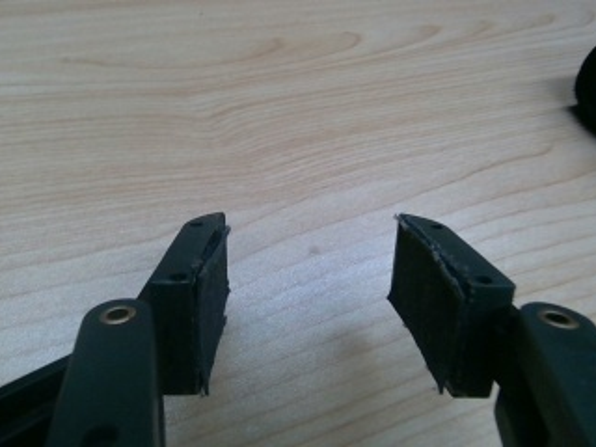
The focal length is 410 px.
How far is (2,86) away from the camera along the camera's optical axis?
0.497 feet

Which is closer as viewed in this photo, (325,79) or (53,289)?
(53,289)

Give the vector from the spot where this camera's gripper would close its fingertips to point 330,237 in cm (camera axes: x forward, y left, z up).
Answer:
(2.2, -0.8, 0.3)

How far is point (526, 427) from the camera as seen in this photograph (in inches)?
2.54

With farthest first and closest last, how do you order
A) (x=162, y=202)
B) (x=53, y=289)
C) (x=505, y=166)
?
(x=505, y=166) > (x=162, y=202) > (x=53, y=289)

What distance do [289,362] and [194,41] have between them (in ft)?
0.500

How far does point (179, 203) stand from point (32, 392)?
0.082 m

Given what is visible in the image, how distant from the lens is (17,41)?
0.168m

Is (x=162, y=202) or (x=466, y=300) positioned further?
(x=162, y=202)

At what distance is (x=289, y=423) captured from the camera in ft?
0.334

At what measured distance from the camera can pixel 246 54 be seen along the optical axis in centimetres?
18.7

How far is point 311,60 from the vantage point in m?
0.192

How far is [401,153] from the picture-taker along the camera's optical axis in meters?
0.165

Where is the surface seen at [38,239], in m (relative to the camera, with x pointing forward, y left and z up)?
(0.118, 0.079, -0.005)

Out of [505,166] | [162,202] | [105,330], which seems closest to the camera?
[105,330]

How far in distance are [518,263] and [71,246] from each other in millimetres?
146

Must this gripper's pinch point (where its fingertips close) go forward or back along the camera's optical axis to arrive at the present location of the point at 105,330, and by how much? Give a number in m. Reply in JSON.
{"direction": "back", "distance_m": 0.053}

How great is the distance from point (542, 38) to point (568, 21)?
0.113ft

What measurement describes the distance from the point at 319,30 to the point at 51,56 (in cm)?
12.7

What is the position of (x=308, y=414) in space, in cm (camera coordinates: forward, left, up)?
(10.4, -0.2, -4.9)

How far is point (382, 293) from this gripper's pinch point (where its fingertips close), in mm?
31

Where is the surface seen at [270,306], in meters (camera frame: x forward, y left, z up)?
(0.119, 0.008, -0.024)

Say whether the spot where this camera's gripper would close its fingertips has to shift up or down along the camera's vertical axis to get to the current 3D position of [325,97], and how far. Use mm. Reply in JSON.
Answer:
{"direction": "up", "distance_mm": 63}

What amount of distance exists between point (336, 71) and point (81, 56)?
0.113m

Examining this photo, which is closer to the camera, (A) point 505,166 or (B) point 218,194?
(B) point 218,194

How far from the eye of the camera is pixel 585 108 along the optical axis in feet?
0.631

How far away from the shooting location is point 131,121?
0.498ft
